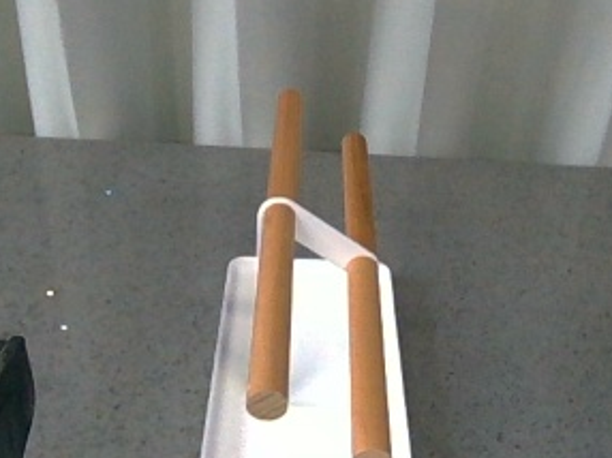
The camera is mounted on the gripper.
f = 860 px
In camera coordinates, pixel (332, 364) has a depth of 0.488 m.
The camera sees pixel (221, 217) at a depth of 0.626 m.
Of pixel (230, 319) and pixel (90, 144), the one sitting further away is pixel (90, 144).
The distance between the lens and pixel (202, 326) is 0.522 m.
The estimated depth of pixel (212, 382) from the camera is 0.474 m.
